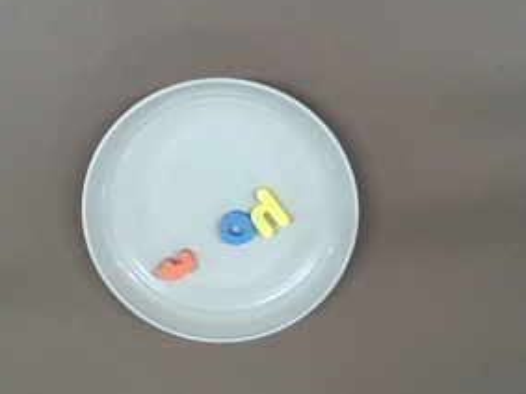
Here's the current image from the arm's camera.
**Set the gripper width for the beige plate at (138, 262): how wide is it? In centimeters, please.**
19.9 cm

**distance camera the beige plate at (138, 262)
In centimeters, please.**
54.4 cm

